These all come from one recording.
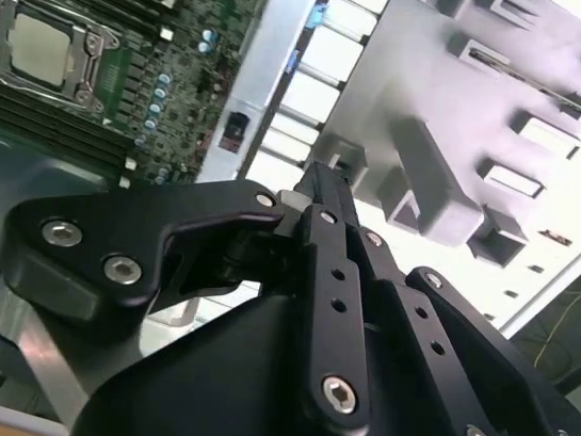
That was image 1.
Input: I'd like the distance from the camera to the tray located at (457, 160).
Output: About 368 mm from the camera.
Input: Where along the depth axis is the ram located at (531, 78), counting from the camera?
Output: It's roughly 327 mm from the lens.
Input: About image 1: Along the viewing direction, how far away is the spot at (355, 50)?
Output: Depth: 328 mm.
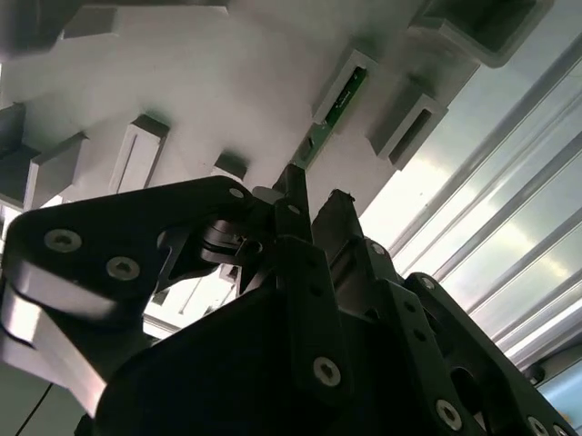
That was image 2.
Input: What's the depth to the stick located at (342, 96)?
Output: It's 164 mm away.
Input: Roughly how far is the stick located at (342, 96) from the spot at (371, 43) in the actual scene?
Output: Around 30 mm, point to point.
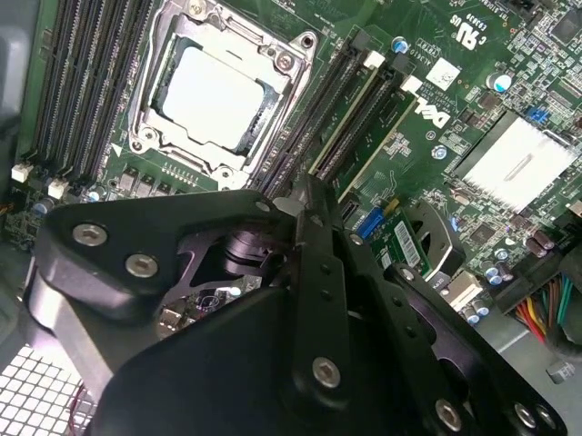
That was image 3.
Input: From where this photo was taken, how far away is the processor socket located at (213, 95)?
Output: 181 mm.
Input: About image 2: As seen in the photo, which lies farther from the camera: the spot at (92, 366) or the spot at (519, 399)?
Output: the spot at (519, 399)
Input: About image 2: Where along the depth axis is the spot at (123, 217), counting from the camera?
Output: I'd say 84 mm.
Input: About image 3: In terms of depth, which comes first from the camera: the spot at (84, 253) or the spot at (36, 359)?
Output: The spot at (84, 253) is the nearer one.
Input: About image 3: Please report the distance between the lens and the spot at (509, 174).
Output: 192 mm or so.
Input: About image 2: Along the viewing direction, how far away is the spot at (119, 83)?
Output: Close to 182 mm.
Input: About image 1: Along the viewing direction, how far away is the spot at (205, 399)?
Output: Around 64 mm.
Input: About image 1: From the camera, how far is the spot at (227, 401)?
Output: Maybe 65 mm.
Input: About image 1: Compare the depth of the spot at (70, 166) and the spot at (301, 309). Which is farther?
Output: the spot at (70, 166)
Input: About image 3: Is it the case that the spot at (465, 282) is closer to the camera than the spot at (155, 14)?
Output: No.
